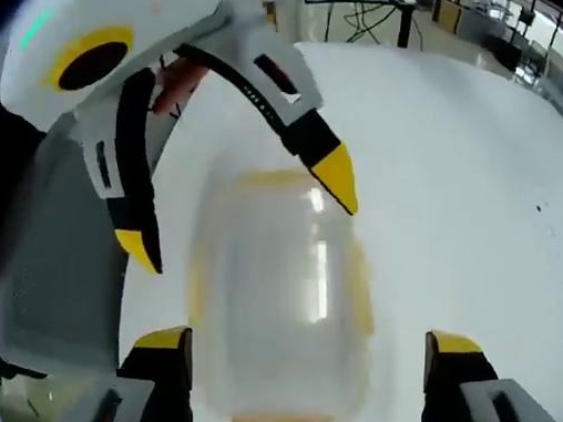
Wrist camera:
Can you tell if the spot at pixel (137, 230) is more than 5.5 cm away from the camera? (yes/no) yes
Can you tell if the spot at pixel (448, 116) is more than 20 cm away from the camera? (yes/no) yes
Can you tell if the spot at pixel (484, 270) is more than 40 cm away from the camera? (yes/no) no
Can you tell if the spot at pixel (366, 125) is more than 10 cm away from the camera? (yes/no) yes
